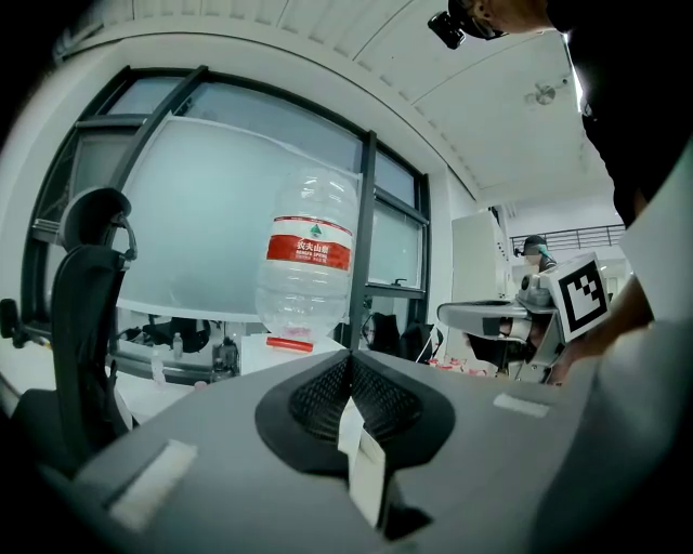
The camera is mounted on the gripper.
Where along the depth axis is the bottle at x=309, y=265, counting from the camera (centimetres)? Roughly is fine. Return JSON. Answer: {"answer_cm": 32}
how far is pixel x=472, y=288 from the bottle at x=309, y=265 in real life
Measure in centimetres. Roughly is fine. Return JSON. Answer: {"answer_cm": 150}
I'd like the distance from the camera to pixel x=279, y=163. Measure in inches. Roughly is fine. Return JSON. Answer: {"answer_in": 36}
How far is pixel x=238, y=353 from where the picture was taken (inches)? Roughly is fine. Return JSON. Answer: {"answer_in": 35}
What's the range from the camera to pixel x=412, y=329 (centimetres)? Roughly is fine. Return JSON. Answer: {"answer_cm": 126}
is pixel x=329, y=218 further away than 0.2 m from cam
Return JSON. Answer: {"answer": true}
